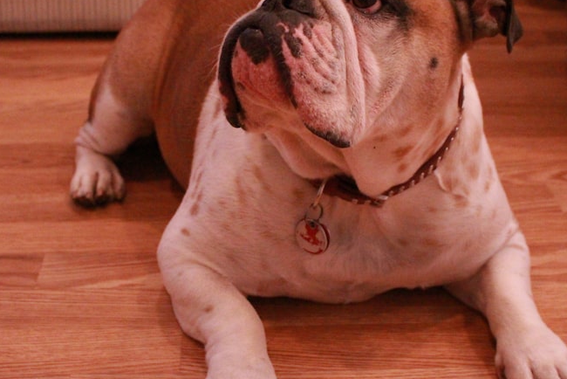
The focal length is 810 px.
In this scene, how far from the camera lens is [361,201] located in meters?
1.69

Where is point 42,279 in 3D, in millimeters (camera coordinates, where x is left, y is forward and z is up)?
(608, 2037, -226)

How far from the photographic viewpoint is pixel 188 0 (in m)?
2.37

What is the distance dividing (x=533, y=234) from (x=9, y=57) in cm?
223

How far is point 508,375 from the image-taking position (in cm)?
169

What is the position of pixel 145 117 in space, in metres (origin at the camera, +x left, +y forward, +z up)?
(0.42, 2.46, 0.22)

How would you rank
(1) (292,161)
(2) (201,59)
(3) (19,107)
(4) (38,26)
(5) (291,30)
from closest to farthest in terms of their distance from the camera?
(5) (291,30) < (1) (292,161) < (2) (201,59) < (3) (19,107) < (4) (38,26)

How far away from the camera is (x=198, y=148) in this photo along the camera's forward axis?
6.48 feet

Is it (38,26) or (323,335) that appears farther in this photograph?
(38,26)

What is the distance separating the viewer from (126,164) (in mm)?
2578

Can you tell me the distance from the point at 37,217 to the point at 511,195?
1.36m

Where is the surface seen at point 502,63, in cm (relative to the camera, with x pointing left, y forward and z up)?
(-86, 324, 50)

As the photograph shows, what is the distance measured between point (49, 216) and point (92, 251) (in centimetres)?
23

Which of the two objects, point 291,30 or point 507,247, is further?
point 507,247

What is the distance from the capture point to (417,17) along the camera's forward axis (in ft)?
4.94

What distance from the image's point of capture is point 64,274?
6.75ft

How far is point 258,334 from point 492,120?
1.45 m

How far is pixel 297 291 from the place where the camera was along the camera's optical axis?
186 centimetres

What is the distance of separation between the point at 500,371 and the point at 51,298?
1.05 meters

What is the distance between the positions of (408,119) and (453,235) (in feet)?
1.17

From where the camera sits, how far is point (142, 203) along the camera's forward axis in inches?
93.2

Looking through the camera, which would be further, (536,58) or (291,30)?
(536,58)

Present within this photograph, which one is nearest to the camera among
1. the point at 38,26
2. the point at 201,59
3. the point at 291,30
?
the point at 291,30
